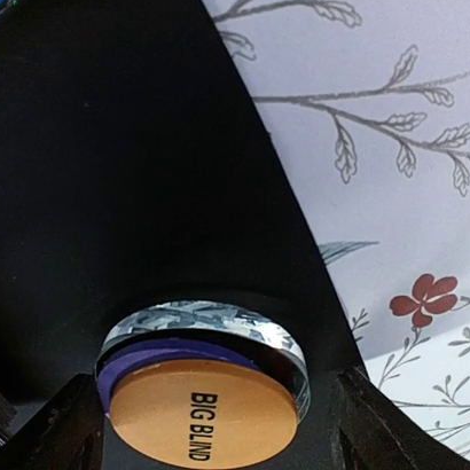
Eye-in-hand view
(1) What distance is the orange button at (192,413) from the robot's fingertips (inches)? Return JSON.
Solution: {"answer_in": 0.4}
